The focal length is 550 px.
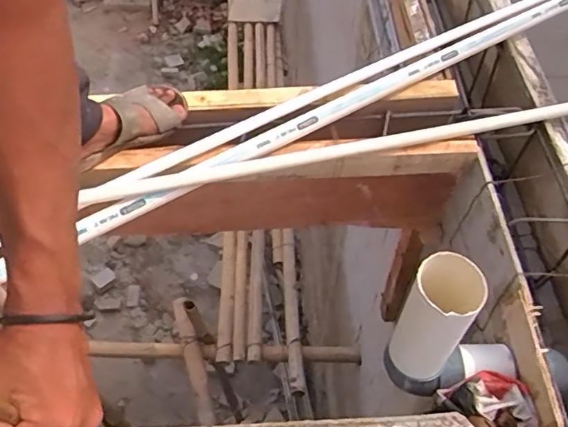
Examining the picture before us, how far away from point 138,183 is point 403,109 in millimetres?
493

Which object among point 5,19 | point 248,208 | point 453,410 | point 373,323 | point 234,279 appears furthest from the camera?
point 234,279

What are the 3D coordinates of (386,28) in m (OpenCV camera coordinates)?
(0.259, -0.469, 1.400)

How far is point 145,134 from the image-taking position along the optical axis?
0.945m

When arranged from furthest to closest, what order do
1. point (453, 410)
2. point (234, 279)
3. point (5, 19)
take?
point (234, 279), point (453, 410), point (5, 19)

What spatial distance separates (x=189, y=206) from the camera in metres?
1.036

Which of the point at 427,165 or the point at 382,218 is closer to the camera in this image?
the point at 427,165

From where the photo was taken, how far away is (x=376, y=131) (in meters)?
0.972

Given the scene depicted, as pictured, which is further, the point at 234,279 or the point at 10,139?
the point at 234,279

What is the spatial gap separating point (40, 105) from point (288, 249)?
233.1cm

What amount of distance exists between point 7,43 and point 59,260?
13.2 cm

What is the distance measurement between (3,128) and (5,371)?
0.462ft

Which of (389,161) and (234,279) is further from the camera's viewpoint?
(234,279)

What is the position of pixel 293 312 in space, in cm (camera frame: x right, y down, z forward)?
(4.1, 43.5, 243.6)

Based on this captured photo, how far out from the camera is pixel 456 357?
794 mm

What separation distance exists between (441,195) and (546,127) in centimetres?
21.6

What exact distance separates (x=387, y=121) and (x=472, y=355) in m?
0.423

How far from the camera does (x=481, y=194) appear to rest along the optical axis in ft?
3.016

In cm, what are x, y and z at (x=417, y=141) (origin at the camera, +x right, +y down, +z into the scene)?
(22.7, -12.2, 93.9)

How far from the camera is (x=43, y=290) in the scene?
13.38 inches

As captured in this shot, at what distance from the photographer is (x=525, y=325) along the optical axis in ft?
2.449

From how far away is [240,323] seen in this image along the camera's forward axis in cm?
245.4

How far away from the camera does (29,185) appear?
32.8 centimetres
